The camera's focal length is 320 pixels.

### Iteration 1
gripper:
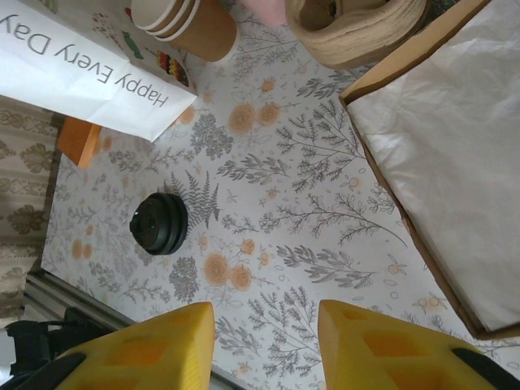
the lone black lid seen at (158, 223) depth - 42 cm
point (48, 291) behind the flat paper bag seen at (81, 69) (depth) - 30 cm
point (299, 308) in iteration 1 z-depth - 33 cm
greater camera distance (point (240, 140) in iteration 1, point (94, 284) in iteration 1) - point (94, 284) in iteration 1

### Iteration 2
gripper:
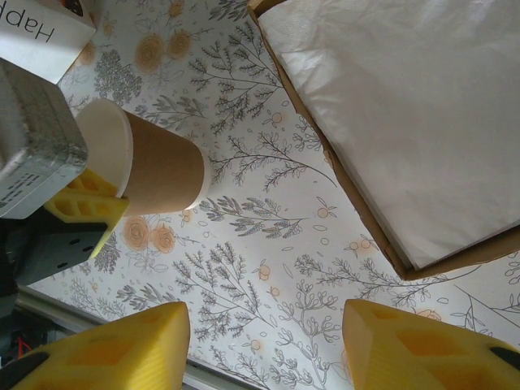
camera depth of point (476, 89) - 18 cm
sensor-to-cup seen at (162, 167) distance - 23 cm
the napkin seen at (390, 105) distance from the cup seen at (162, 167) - 16 cm
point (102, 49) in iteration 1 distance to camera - 35 cm
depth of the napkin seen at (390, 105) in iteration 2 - 20 cm

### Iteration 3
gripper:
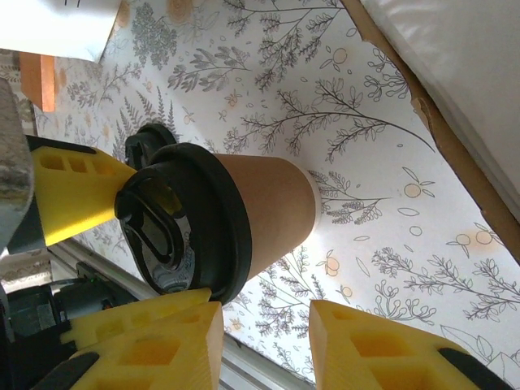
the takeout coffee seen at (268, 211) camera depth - 16 cm
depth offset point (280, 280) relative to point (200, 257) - 12 cm

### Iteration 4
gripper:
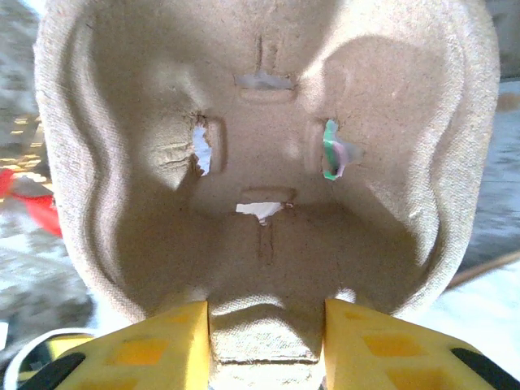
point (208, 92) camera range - 10 cm
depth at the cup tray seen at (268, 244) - 10 cm
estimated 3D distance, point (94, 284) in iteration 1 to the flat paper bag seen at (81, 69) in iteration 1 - 38 cm
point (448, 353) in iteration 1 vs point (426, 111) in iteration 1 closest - point (448, 353) in iteration 1
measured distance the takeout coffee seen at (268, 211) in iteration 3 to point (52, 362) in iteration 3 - 11 cm
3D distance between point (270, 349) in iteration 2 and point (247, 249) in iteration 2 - 9 cm
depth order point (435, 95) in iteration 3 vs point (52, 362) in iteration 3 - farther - point (435, 95) in iteration 3
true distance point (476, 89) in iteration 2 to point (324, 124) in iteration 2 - 9 cm
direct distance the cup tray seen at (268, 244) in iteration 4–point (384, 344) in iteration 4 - 5 cm
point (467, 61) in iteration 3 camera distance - 12 cm
